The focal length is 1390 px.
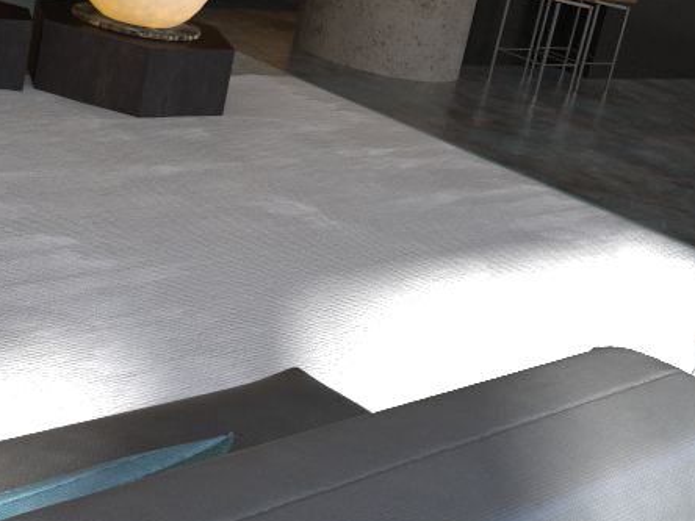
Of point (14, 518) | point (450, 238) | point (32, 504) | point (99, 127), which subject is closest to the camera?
point (14, 518)

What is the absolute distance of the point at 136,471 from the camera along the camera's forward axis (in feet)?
3.82

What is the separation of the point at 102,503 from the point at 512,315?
2595 mm

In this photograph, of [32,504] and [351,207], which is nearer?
[32,504]

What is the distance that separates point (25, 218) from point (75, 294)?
0.45 meters

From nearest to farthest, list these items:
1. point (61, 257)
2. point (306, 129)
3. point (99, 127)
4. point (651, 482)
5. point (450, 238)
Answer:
1. point (651, 482)
2. point (61, 257)
3. point (450, 238)
4. point (99, 127)
5. point (306, 129)

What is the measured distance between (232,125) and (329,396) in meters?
2.84

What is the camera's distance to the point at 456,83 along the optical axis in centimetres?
864

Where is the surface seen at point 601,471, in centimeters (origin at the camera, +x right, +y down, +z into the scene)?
(21, 17, 114)

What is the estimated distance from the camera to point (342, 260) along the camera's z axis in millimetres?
3590

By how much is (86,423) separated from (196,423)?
13 centimetres

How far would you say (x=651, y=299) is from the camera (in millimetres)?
3835

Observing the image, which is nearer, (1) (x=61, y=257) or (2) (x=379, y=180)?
(1) (x=61, y=257)

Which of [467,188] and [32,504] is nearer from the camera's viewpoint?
[32,504]

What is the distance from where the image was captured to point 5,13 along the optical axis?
14.5 ft

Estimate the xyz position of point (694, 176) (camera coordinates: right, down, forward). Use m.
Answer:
(1.94, -0.47, 7.63)

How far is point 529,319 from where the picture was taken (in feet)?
11.3

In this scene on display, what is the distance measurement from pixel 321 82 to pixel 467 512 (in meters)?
6.90

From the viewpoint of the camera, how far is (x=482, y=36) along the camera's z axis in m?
9.36

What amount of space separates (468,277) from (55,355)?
1289 millimetres

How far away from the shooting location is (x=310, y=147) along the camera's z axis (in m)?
4.57

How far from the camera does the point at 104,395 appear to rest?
2.60 metres

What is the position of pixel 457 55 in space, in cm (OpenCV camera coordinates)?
(69, -129, 864)
